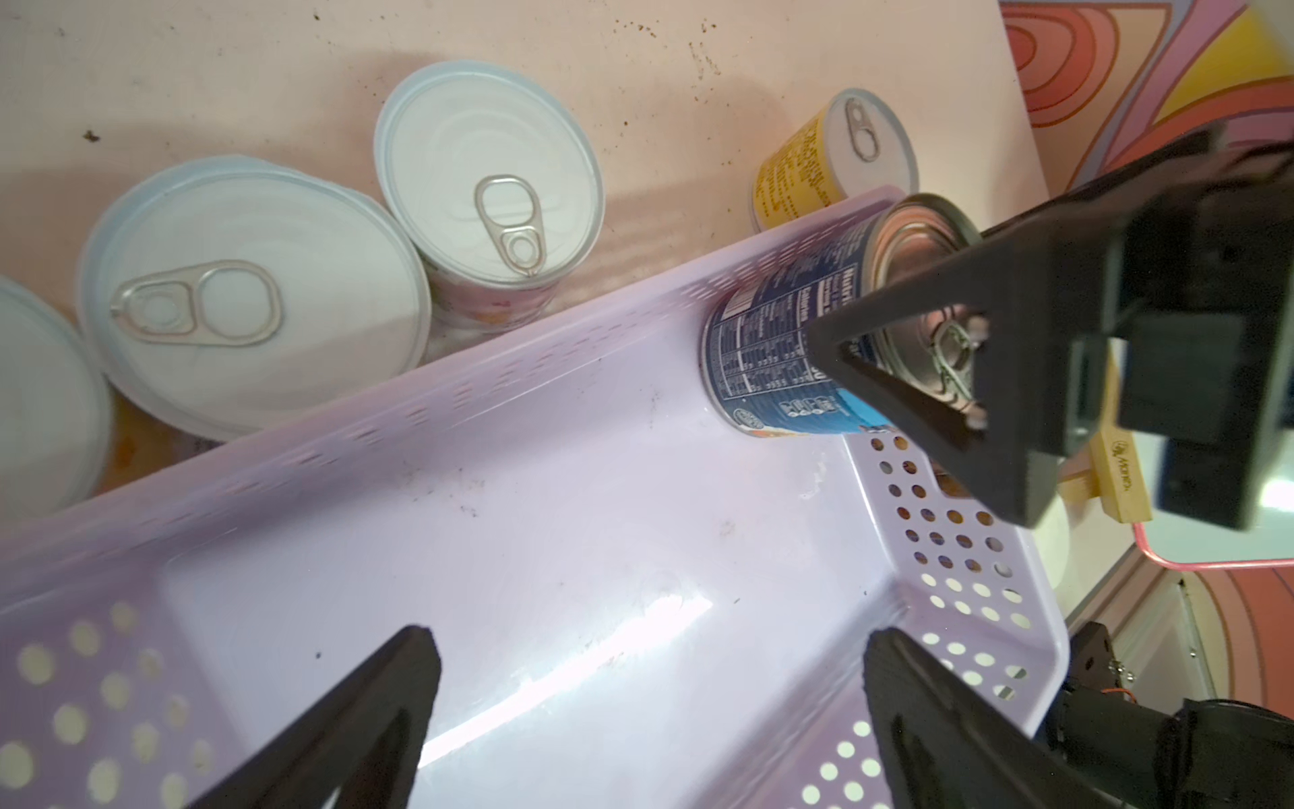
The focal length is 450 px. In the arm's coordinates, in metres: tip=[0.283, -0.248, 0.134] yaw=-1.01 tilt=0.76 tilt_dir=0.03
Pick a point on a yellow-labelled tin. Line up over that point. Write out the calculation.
Yellow-labelled tin: pixel (805, 168)
Going straight down, the gripper lands at: (531, 562)
Error right in the image ≈ 0.129 m
Error up in the image ≈ 0.189 m
Image right, in the arm's axes = (cos(yaw), sin(yaw)) = (cos(-1.01), sin(-1.01)) = (0.532, -0.847)
Image up, in the arm's axes = (-sin(yaw), cos(yaw)) = (0.847, 0.532)
Move = error right × image right + error up × image up = 0.129 × (0.532, -0.847) + 0.189 × (0.847, 0.532) = (0.229, -0.009) m
Goal = tip + move = (0.283, -0.248) + (0.229, -0.009) = (0.512, -0.257) m
Length of the move = √(0.229² + (-0.009)²) = 0.229 m
Lined up already (within 0.02 m)? 0.229 ≥ 0.02, so no
